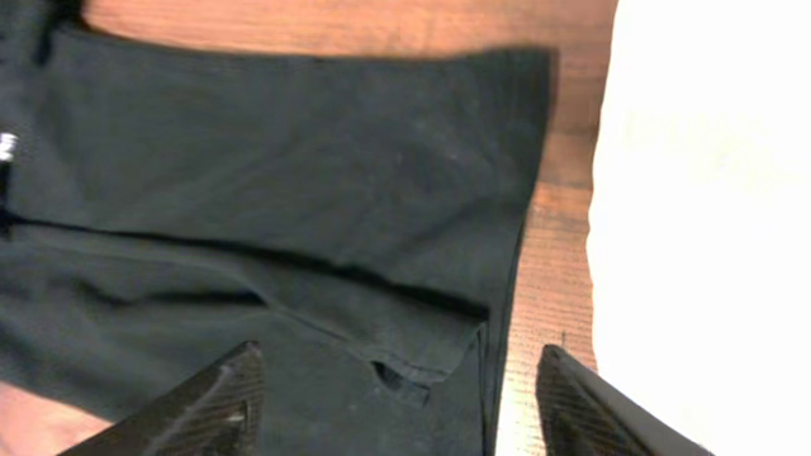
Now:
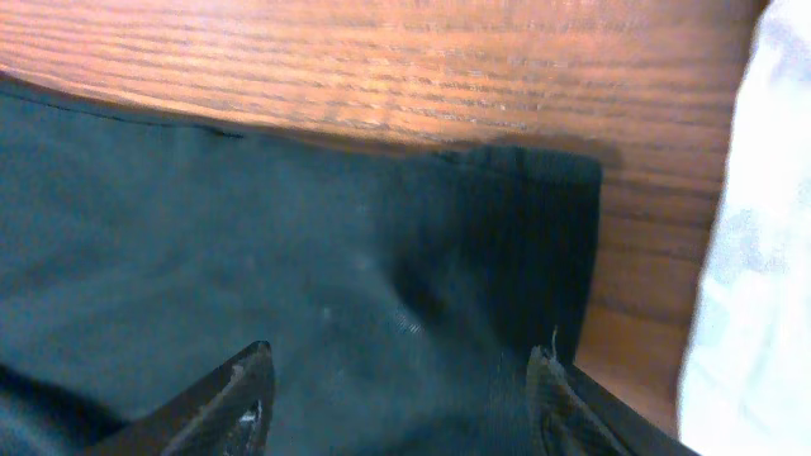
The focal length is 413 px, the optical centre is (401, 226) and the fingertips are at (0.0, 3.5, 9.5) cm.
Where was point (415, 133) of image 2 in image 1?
[444, 51]
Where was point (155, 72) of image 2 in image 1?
[257, 29]
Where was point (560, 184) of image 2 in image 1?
[527, 68]
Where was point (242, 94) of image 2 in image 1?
[326, 38]
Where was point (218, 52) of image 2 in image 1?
[306, 11]
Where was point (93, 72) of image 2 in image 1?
[206, 32]
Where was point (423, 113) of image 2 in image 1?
[449, 39]
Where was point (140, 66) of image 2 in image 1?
[245, 25]
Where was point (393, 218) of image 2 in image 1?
[438, 97]
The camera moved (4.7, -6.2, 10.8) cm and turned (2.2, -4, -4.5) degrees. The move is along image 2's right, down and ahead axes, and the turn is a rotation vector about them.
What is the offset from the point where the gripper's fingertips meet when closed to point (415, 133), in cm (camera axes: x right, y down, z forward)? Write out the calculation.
Match in image 1: (444, 51)
Lens distortion: small
Without the rotation = (444, 51) rotated by (-2.2, 4, 4.5) degrees = (485, 73)
Disparity in x = 485 - 415 = 70 px
Pixels from centre = 485 - 401 = 84 px
Depth = (focal length × move right - pixels from centre × move ahead) / disparity = (413 × 4.7 - 84 × 10.8) / 70 = (1941.1 - 907.2) / 70 = 1033.9 / 70 = 14.8 cm
Right of the camera = (x - centre x) × depth / focal length = (415 - 401) × 14.8 / 413 = 0.5 cm
Down from the camera = (y - centre y) × depth / focal length = (133 - 226) × 14.8 / 413 = -3.3 cm
Offset = (right, down, depth) - fingertips = (0.5, -3.3, 14.8) - (0.0, 3.5, 9.5) = (0.5, -6.8, 5.3) cm
Would the fingertips close on that exact spot? no
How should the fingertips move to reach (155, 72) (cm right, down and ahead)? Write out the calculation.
Match in image 1: (257, 29)
Lens distortion: small
Without the rotation = (257, 29) rotated by (-2.2, 4, 4.5) degrees = (305, 43)
Disparity in x = 305 - 155 = 150 px
Pixels from centre = 305 - 401 = -96 px
Depth = (focal length × move right - pixels from centre × move ahead) / disparity = (413 × 4.7 - (-96) × 10.8) / 150 = (1941.1 - (-1036.8)) / 150 = 2977.9 / 150 = 19.9 cm
Right of the camera ≈ -12.0 cm
Down from the camera ≈ -7.5 cm
Offset = (right, down, depth) - fingertips = (-12.0, -7.5, 19.9) - (0.0, 3.5, 9.5) = (-12.0, -11.0, 10.4) cm
Would the fingertips close on that exact spot? no
